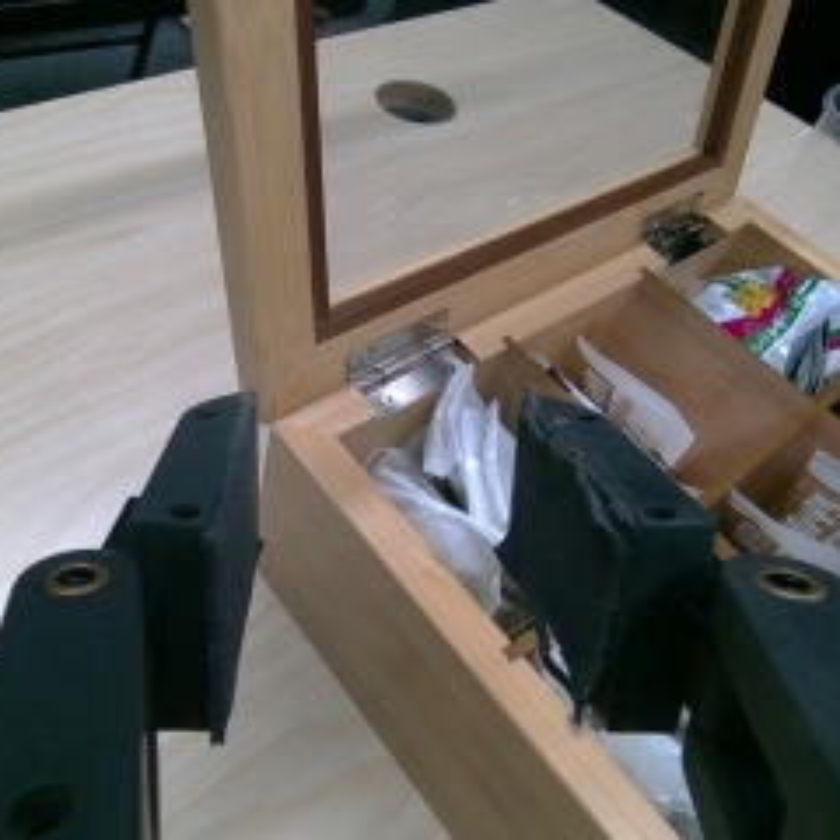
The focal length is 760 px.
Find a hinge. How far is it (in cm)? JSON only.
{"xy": [400, 369], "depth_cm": 21.6}
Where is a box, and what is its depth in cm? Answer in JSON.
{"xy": [355, 302], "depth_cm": 20.4}
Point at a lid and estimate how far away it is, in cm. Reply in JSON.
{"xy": [432, 218], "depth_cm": 21.5}
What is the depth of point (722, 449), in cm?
24.9
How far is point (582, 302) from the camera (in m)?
0.245
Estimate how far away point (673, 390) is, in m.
0.259
